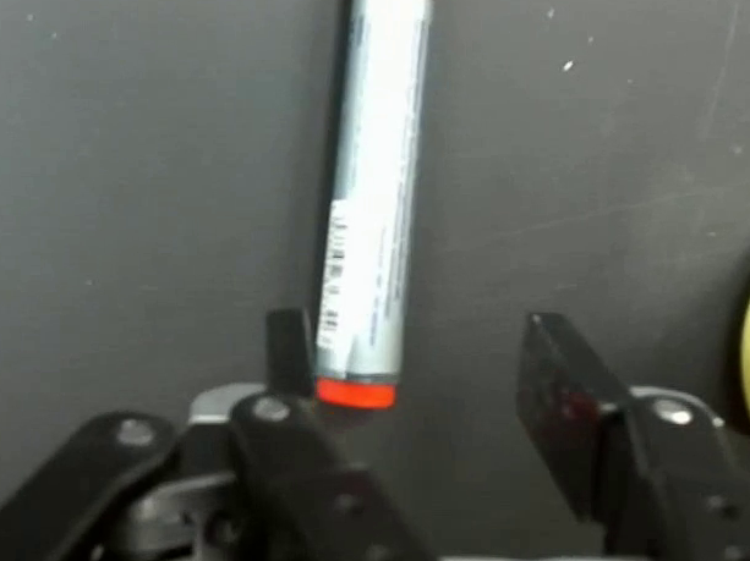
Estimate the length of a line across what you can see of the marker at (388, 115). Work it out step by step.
True size ~ 1.7 cm
Edge pixels: (341, 111), (419, 118)
Apparent size = sqrt((419 - 341)**2 + (118 - 111)**2) = 78 px
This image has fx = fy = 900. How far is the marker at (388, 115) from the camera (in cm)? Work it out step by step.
Distance = focal length * true size / apparent size = 900 * 1.7 / 78 = 19.6 cm
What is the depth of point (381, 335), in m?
0.195
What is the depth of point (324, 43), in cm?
20.7
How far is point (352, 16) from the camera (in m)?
0.200
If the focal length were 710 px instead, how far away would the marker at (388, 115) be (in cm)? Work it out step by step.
Distance = focal length * true size / apparent size = 710 * 1.7 / 78 = 15.5 cm
